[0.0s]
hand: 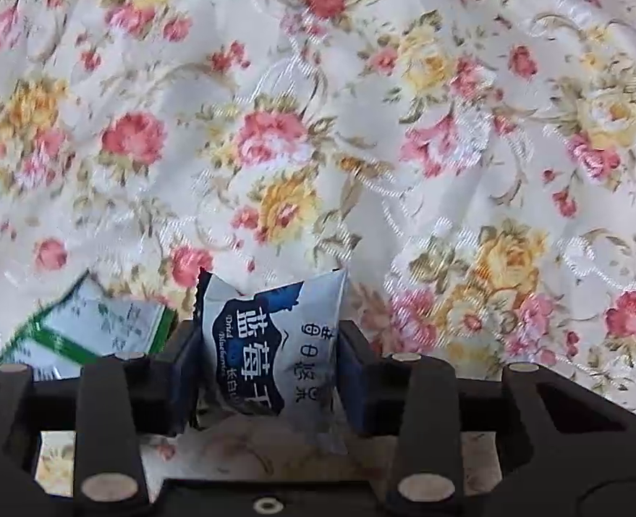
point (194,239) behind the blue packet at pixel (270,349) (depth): 2.5 in
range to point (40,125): 8.2 in
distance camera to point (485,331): 7.3 in
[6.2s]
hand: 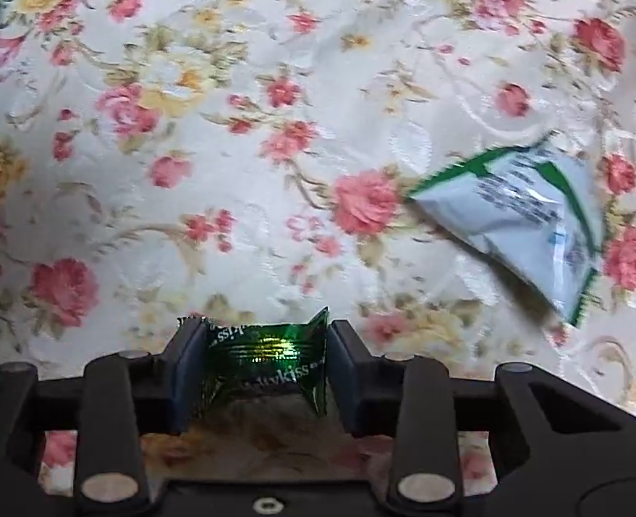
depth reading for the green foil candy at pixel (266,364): 5.3 in
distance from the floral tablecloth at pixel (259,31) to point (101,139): 2.8 in
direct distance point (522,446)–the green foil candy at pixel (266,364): 3.0 in
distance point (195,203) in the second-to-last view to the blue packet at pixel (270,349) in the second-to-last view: 3.4 in
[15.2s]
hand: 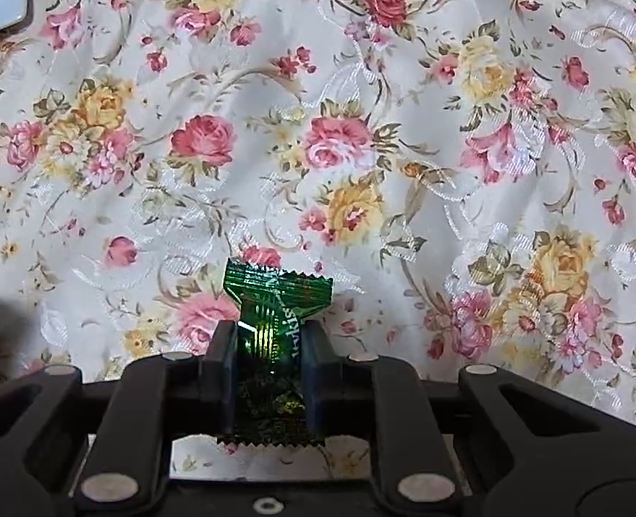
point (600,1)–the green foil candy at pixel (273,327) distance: 8.4 in
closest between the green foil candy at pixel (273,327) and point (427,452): point (427,452)
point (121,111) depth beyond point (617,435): 6.2 in
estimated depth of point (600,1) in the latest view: 8.3 in
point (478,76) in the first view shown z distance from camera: 8.1 in
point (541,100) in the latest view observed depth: 8.1 in
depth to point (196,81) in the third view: 8.5 in
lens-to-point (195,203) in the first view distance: 7.8 in
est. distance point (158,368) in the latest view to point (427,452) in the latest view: 2.0 in
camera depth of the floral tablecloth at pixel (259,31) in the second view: 7.4 in
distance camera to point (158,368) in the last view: 3.7 in
